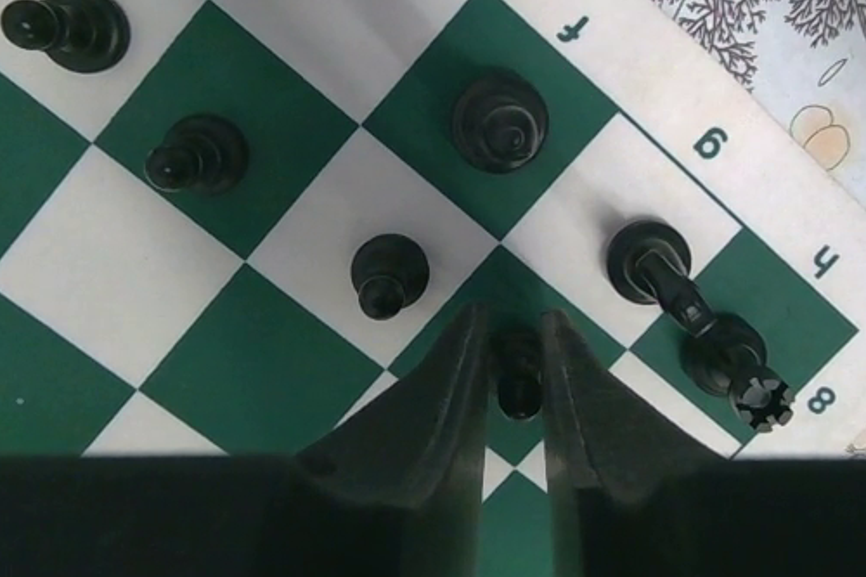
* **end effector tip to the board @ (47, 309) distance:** 10 cm
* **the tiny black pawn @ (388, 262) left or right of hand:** left
